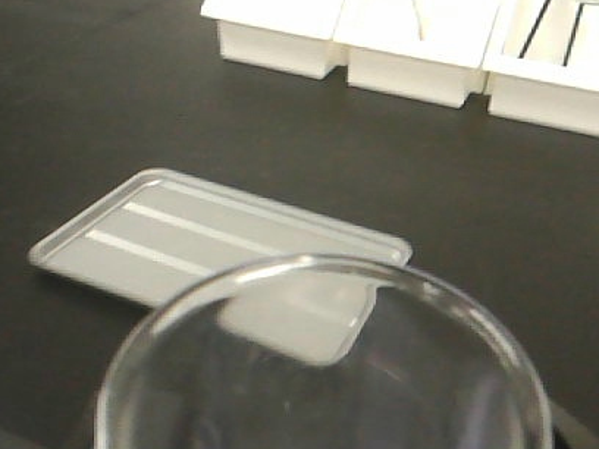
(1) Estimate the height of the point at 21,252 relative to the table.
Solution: 0.0 inches.
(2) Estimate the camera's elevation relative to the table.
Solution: 12.2 inches.
